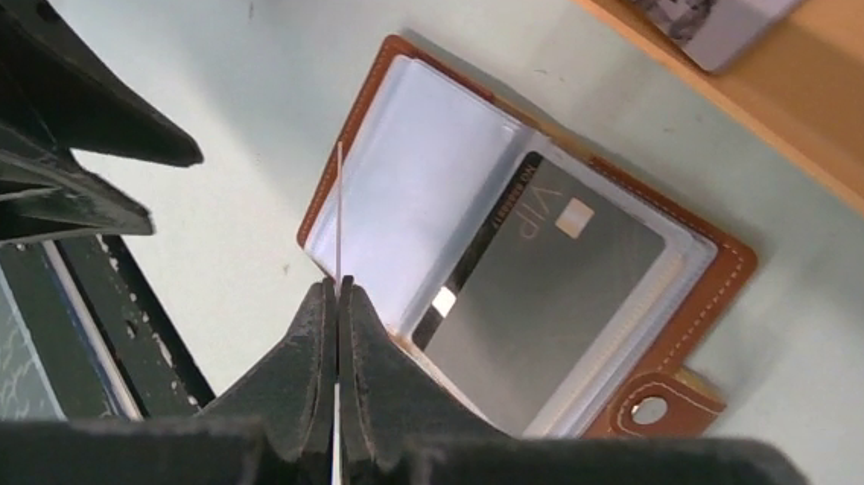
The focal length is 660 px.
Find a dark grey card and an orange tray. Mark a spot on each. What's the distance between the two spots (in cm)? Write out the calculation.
Dark grey card: pixel (560, 257), depth ~ 21.4 cm
Orange tray: pixel (857, 84), depth ~ 17.0 cm
Offset across the image ~ 8.0 cm
Depth offset = 21.4 - 17.0 = 4.4 cm
Total distance = sqrt(offset across the image**2 + depth offset**2) = sqrt(8.0**2 + 4.4**2) = 9.1 cm
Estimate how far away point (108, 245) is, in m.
0.424
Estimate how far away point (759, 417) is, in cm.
18.5
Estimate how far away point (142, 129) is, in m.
0.262
